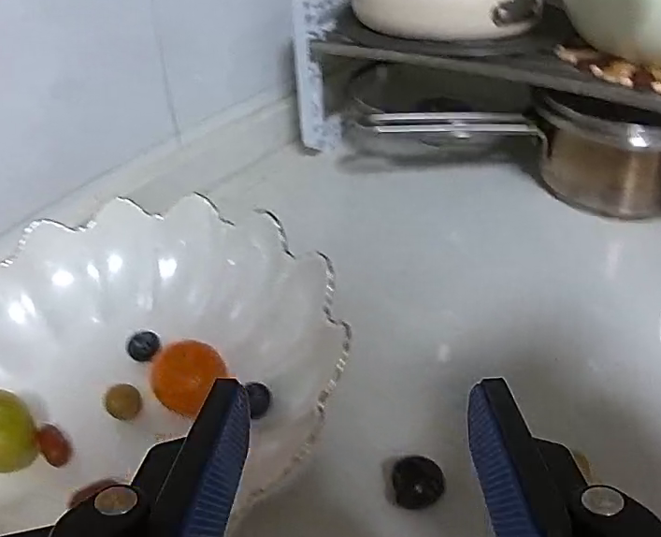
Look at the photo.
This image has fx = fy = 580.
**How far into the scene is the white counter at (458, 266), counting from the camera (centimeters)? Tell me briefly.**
I'd estimate 42.5 cm.

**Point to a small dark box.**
This image doesn't seem to have a small dark box in it.

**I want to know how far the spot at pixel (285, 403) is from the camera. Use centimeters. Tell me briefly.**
It's about 31.3 cm away.

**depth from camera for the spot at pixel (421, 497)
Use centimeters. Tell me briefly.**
Its depth is about 26.4 cm.

